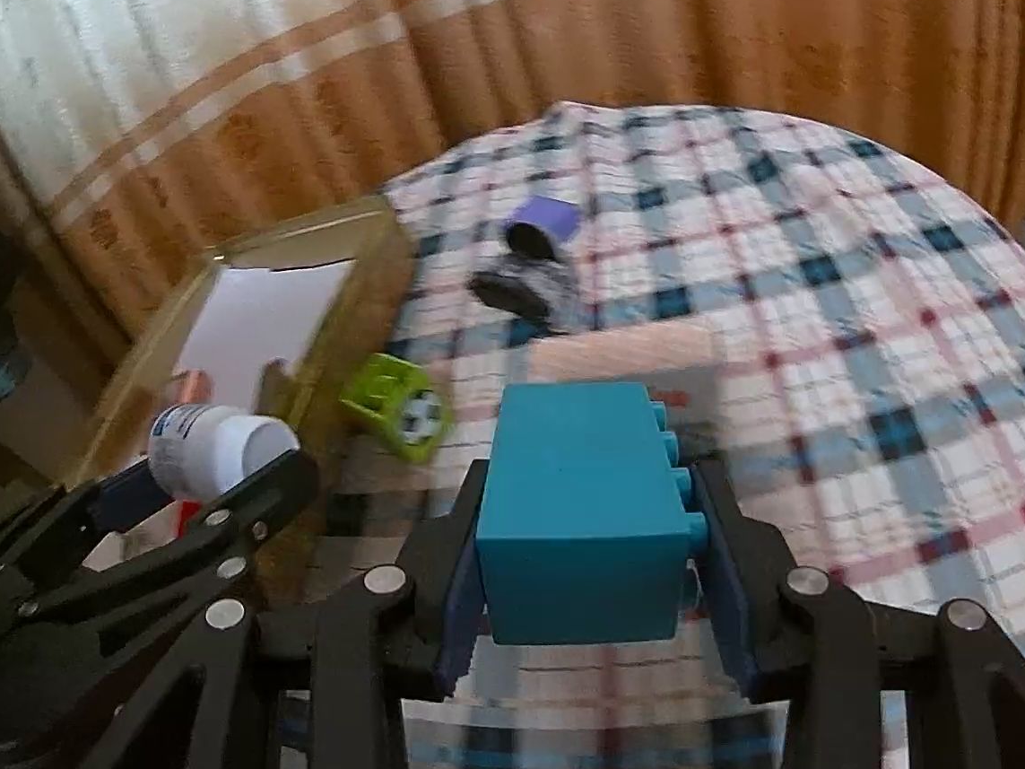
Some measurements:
Does a 21 millimetres opening suffice to grasp the teal building block across its width? Write 1 for yes and 0 for no.
0
i need the depth for the teal building block
In mm, please. Digits only.
91
